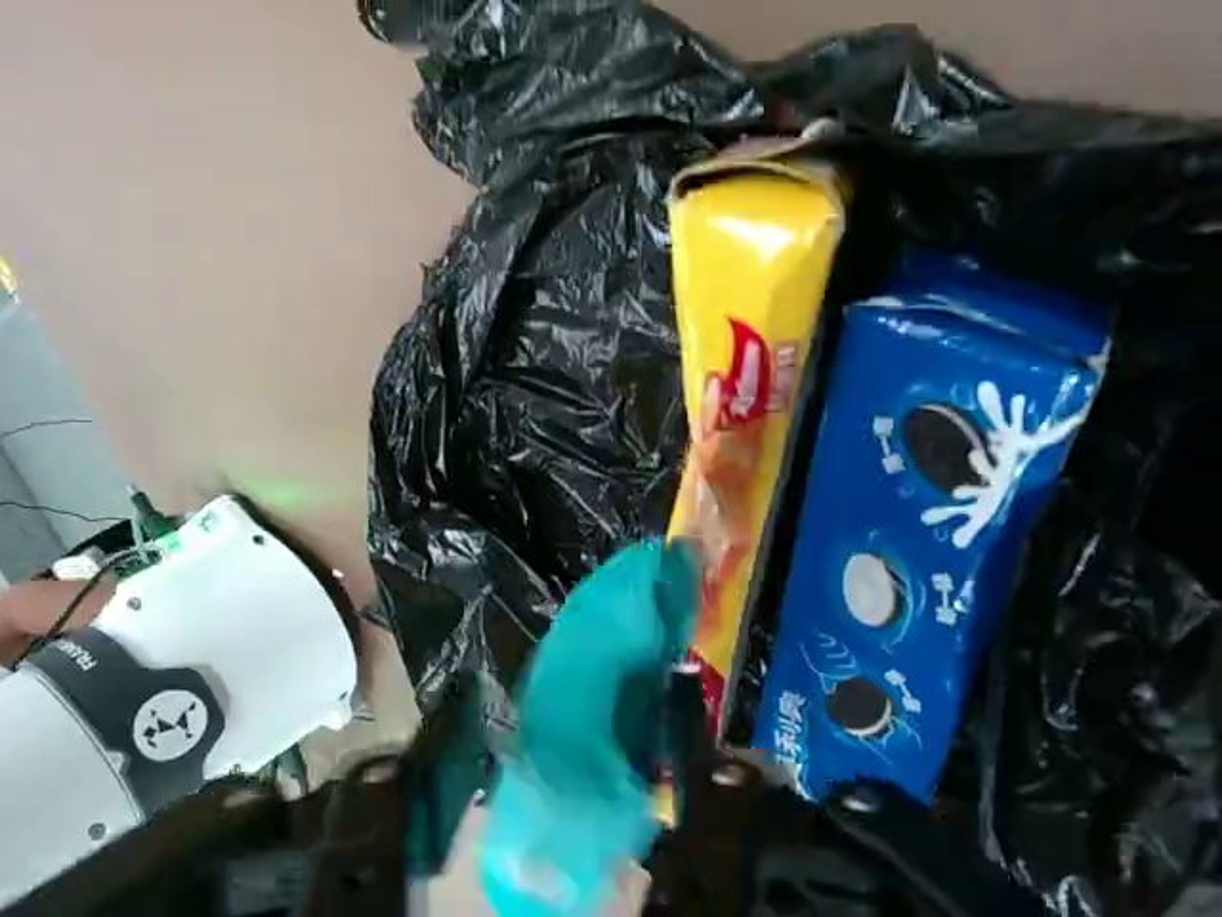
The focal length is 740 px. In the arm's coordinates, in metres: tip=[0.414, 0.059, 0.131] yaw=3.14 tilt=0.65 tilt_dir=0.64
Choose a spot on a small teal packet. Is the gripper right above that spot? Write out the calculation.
Small teal packet: pixel (583, 734)
Going straight down, the gripper lands at: (575, 709)
Offset right in the picture ≈ 0.006 m
Offset up in the picture ≈ 0.001 m
Picture right, in the arm's axes = (cos(yaw), sin(yaw)) = (cos(3.14), sin(3.14)) = (-1.000, 0.002)
Picture up, in the arm's axes = (-sin(yaw), cos(yaw)) = (-0.002, -1.000)
Move = offset right × picture right + offset up × picture up = 0.006 × (-1.000, 0.002) + 0.001 × (-0.002, -1.000) = (-0.006, -0.001) m
Target = tip + move = (0.414, 0.059) + (-0.006, -0.001) = (0.408, 0.058) m
Length of the move = √((-0.006)² + (-0.001)²) = 0.006 m
Lined up (within 0.02 m)? 0.006 < 0.02, so yes
